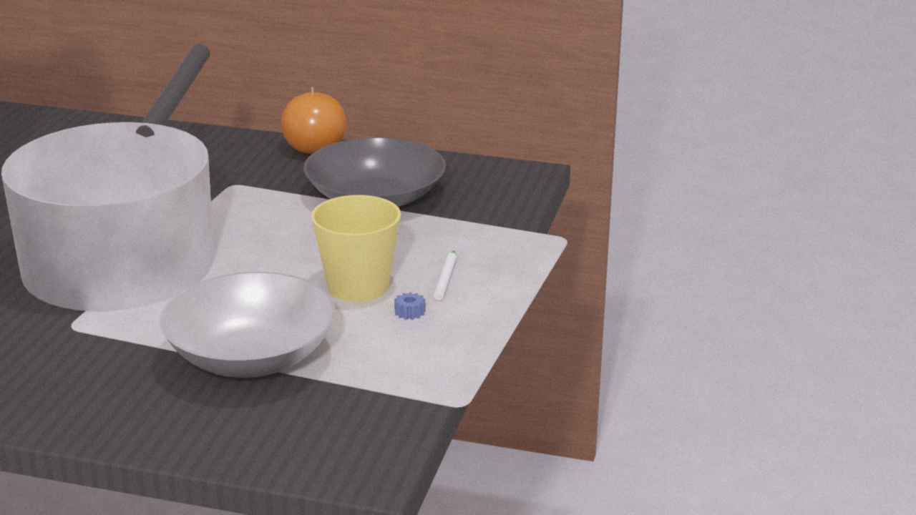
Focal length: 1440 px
> Camera-to-pen located at <445, 276> range?
Roughly 1.44 m.
> distance from camera to pixel <409, 443>?
Roughly 1.21 m.
> Using depth, how far is pixel <409, 443> from the bowl located at <247, 322>?
Roughly 0.24 m.
> Identify whichever of pixel <680, 383> and the bowl located at <247, 322> lies farther from the camera.
Pixel <680, 383>.
> Does the gear located at <409, 306> sit beyond the 0.7 m mark from the camera? Answer yes or no.
Yes.
> Depth reading at the pot located at <117, 235>?
Roughly 1.36 m.
> Distance between the gear located at <409, 306> and the pot located at <117, 235> please
Roughly 0.28 m.
> Where along the depth axis is pixel <764, 228>, counting from the camera?
Roughly 2.93 m.
